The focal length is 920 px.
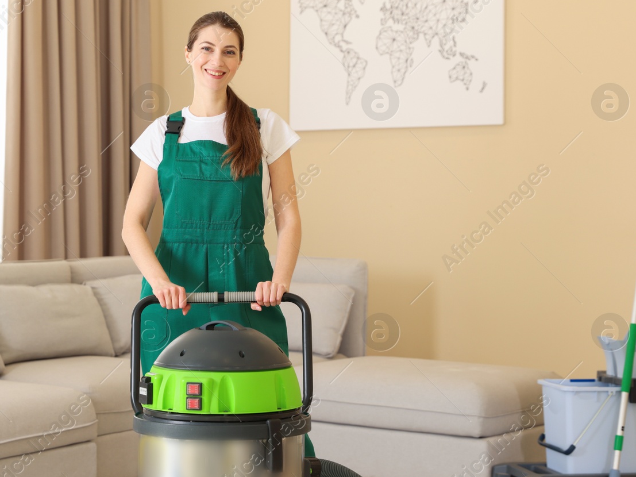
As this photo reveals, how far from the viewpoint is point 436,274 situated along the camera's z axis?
4.62 metres

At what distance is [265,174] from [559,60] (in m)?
2.86

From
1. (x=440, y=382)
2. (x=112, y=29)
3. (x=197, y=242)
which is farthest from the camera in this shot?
(x=112, y=29)

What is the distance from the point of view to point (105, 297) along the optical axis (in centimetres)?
392

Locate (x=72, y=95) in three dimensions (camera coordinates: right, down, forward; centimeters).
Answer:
(-122, -71, 452)

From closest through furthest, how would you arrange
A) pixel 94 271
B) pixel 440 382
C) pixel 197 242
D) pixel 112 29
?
pixel 197 242 → pixel 440 382 → pixel 94 271 → pixel 112 29

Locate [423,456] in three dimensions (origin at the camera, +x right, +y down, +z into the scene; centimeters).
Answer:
(38, 78, 337)

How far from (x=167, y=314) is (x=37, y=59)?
3018 mm

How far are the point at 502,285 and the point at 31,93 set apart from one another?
7.95ft

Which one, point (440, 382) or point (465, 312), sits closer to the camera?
point (440, 382)

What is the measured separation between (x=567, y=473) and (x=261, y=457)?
219cm

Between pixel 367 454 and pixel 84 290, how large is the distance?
1.35 metres

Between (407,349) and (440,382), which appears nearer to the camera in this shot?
(440,382)

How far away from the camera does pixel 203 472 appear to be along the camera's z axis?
4.14ft

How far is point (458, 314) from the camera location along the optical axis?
4583 mm

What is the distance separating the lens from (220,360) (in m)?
1.29

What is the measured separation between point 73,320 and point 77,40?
165 cm

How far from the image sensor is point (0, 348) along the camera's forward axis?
3.44 m

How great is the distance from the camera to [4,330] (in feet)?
11.3

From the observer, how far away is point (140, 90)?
200 inches

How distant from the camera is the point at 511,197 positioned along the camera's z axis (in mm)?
4442

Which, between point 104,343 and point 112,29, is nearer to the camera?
point 104,343

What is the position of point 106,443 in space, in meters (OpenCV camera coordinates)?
(-0.74, 0.72, 3.23)
